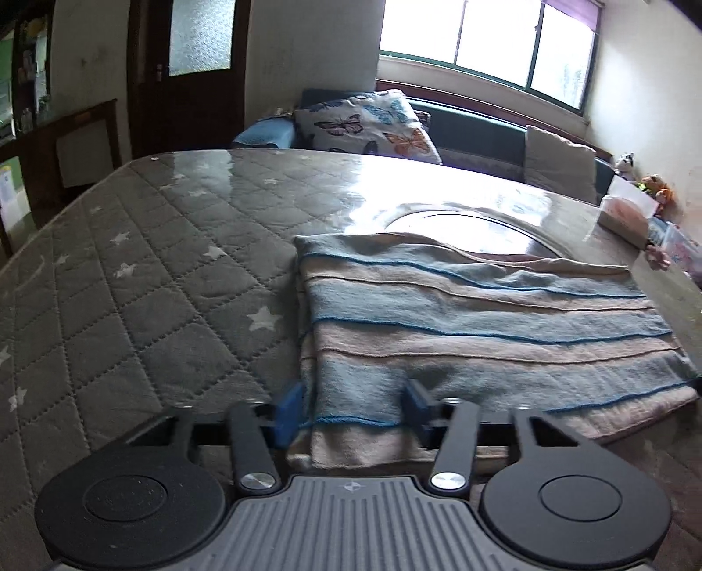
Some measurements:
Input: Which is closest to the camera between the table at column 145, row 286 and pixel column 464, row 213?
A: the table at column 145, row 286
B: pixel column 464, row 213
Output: A: the table at column 145, row 286
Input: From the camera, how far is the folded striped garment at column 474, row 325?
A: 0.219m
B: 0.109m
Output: A: 0.219m
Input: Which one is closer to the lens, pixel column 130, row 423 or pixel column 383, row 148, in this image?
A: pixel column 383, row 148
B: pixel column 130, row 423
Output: B: pixel column 130, row 423
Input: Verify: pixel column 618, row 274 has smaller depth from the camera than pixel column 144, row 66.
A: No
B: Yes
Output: B: Yes
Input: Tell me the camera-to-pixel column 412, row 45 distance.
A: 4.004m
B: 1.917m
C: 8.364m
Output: B: 1.917m
